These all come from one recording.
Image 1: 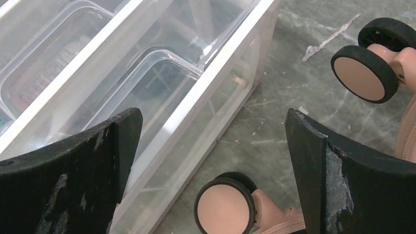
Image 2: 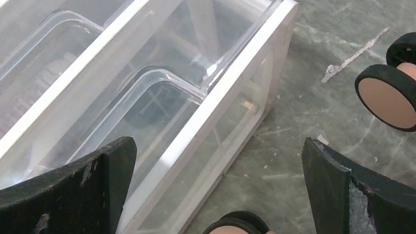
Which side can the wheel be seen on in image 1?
right
